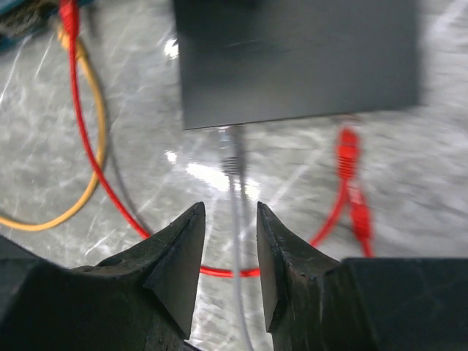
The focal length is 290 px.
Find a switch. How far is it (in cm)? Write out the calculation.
Position in the image: (293, 58)
Edges: (179, 64), (420, 57)
Size in the image = sqrt((420 - 179)**2 + (64 - 57)**2) = 241 px
Real size ~ 17.1 cm
Distance from the camera = focal length * real size / size in the image = 290 * 17.1 / 241 = 20.6 cm
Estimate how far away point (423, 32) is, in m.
0.184
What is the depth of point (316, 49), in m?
0.202
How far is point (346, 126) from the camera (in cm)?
20.5
